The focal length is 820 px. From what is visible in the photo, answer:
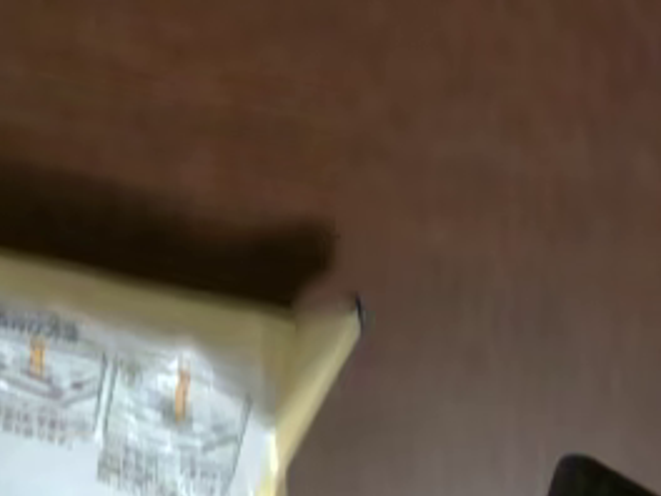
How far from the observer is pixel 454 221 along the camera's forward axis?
0.21m

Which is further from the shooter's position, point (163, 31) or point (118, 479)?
point (163, 31)

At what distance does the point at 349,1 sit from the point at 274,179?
47mm

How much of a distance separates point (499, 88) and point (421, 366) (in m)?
0.07

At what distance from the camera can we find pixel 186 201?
0.666 feet

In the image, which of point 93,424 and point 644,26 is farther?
point 644,26

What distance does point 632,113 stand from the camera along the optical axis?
212mm

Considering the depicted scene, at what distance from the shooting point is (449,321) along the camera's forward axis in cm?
21.6

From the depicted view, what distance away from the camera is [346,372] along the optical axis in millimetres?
215

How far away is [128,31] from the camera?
194 millimetres

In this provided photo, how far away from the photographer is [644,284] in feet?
0.72

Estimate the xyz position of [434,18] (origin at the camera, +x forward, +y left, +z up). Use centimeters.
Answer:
(20.3, -2.4, 5.6)

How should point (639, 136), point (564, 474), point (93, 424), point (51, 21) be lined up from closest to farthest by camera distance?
point (564, 474) → point (93, 424) → point (51, 21) → point (639, 136)

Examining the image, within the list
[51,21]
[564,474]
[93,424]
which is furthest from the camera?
[51,21]

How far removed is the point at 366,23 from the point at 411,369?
0.09 meters

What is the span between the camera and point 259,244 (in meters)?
0.21

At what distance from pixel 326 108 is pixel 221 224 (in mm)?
39

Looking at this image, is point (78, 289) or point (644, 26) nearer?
point (78, 289)

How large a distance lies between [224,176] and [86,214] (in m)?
0.04

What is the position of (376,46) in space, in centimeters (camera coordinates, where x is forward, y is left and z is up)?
(20.2, -1.1, 4.9)

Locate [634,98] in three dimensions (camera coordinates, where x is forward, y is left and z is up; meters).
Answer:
(0.212, -0.072, 0.036)

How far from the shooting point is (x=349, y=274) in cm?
21.1

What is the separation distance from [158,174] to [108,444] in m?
0.07
